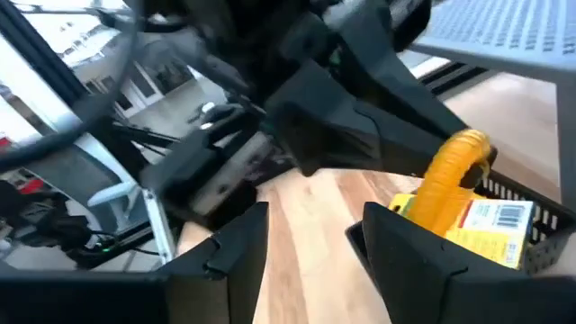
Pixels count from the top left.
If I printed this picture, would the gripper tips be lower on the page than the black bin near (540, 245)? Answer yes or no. No.
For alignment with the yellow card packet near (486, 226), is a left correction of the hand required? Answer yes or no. No
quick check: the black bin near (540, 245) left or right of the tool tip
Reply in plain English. In the photo, the black bin near (540, 245) is found to the right of the gripper.
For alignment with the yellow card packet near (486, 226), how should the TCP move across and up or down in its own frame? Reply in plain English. The in-plane displacement from the gripper axis to the yellow card packet near (486, 226) amounts to 145 mm to the right and 71 mm down.
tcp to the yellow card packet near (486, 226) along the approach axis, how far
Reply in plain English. Depth-wise, along the approach, the yellow card packet near (486, 226) lies in front of the fingers by 101 mm.
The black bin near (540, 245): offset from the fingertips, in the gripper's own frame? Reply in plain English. The TCP reaches the black bin near (540, 245) after a tool-frame translation of 177 mm to the right, 77 mm down and 86 mm forward.
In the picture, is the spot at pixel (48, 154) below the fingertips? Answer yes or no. No.
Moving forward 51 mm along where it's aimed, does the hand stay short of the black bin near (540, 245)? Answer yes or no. Yes
